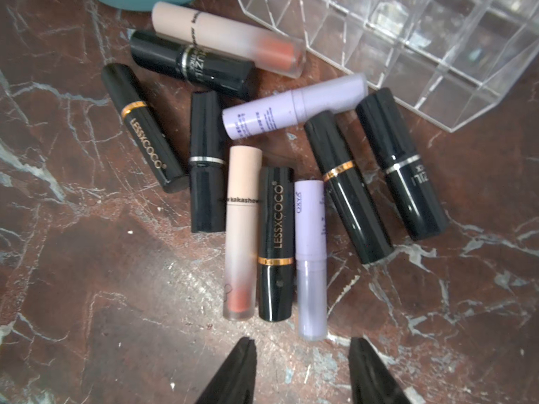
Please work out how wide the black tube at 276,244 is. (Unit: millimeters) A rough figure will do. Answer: 20mm.
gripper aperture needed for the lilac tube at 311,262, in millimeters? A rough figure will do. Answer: 17mm.
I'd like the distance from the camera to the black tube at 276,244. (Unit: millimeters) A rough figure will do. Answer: 129mm.
